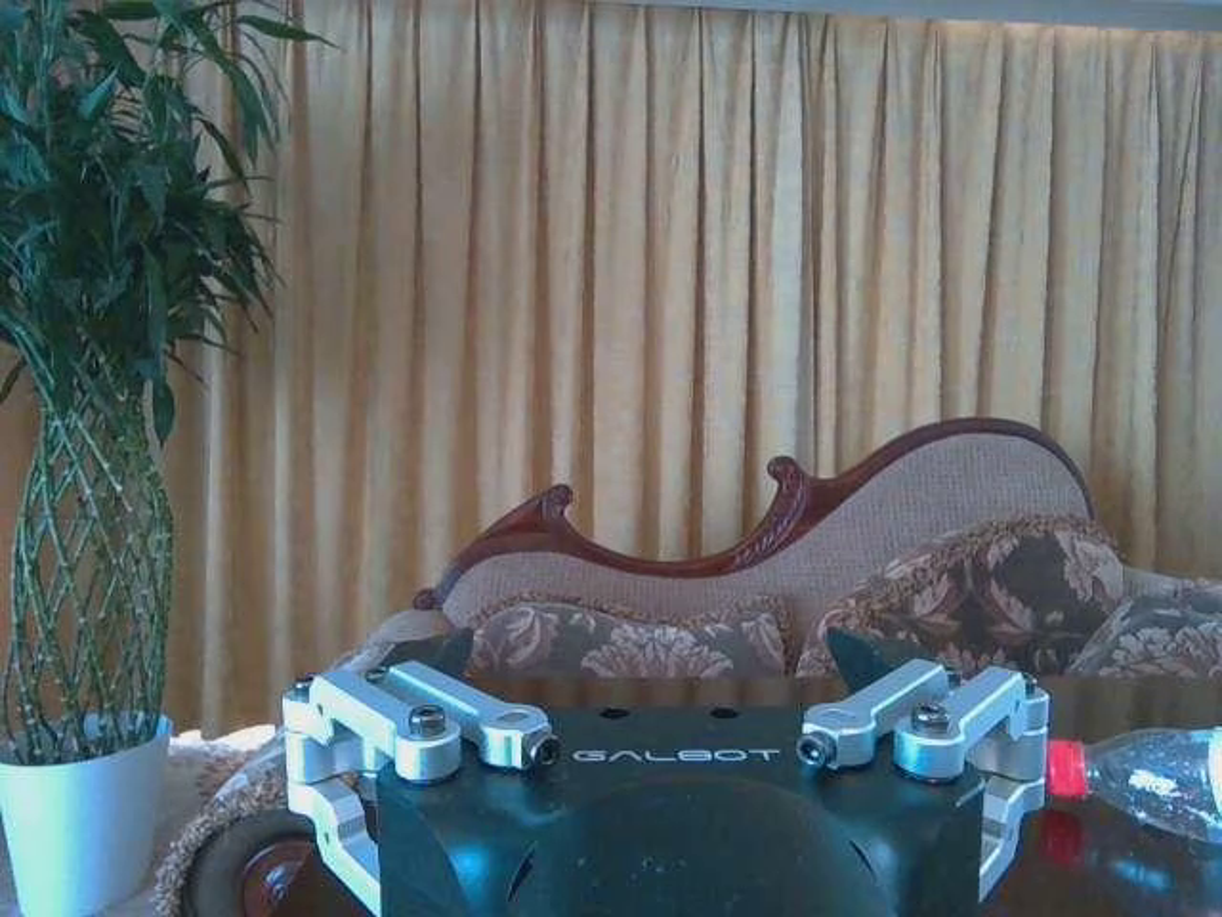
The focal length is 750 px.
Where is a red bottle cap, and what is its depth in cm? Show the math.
Location: (1066, 755)
Edge pixels: (1068, 742), (1068, 797)
Size in pixels = 797 - 742 = 55 px
Real size ≈ 3.2 cm
Distance from the camera = focal length · real size / size in pixels = 750 · 3.2 / 55 = 43.6 cm
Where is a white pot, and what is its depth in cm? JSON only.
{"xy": [79, 820], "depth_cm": 154.3}
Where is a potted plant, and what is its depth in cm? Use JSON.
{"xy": [134, 249], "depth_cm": 154.4}
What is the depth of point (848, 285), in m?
2.370
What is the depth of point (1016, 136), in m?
2.396
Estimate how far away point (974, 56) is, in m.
2.384
